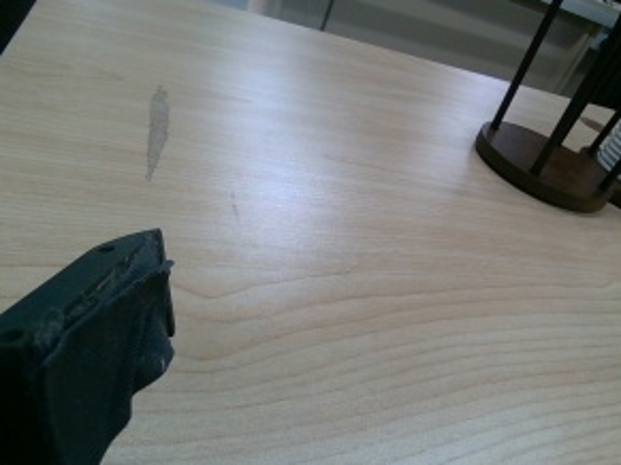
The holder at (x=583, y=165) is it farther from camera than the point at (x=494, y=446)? yes
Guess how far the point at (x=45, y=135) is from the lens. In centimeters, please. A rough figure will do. Looking through the camera, the point at (x=45, y=135) is about 21cm away.
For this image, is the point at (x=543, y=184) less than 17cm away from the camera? no
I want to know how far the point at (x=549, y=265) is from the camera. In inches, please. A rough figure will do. In camera coordinates, the point at (x=549, y=265) has a depth of 10in.
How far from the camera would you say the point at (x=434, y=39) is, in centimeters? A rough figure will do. The distance between the lens and the point at (x=434, y=39) is 161cm.
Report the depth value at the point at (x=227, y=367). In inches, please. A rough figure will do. Along the camera's viewing axis, the point at (x=227, y=367) is 6in out.
